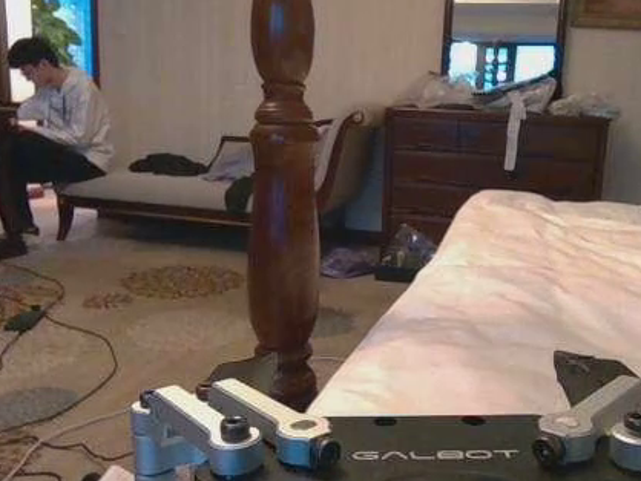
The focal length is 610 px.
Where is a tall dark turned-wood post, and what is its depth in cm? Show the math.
Position in the image: (284, 241)
Opposite edges: (253, 129), (315, 129)
Apparent span = 315 - 253 = 62 px
Physical span ~ 7.7 cm
Depth = focal length * physical span / apparent span = 610 * 7.7 / 62 = 75.8 cm
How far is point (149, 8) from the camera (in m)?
3.99
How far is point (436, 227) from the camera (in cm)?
334.1
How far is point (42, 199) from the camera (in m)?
4.28
